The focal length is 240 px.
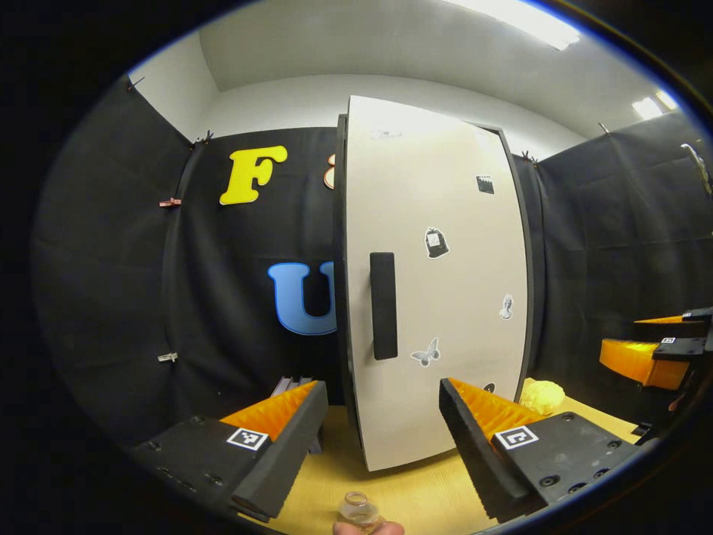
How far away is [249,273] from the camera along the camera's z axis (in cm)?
84.3

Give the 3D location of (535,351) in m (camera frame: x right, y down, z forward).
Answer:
(0.927, 0.510, 0.917)

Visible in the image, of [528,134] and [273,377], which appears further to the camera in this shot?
[528,134]

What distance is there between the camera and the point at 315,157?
0.912 metres

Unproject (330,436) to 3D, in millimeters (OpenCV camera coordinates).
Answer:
(-103, 622, 589)

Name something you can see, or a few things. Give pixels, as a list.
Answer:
- black vertical handle (383, 305)
- table (420, 490)
- small clear bottle (358, 510)

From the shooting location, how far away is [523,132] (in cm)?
101.1

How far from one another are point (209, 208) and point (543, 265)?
5.239 ft

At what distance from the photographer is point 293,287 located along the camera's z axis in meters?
0.850

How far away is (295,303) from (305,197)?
46.4 cm

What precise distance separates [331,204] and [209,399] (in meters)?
1.132

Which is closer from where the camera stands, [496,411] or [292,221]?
[496,411]

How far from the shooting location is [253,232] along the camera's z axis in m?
0.853

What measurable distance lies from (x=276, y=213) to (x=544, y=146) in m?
1.677

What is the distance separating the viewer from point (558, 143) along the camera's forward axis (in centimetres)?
98.7

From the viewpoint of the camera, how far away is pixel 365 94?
0.989m

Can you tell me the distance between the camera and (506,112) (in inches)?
40.17

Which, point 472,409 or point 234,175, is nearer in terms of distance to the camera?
point 472,409
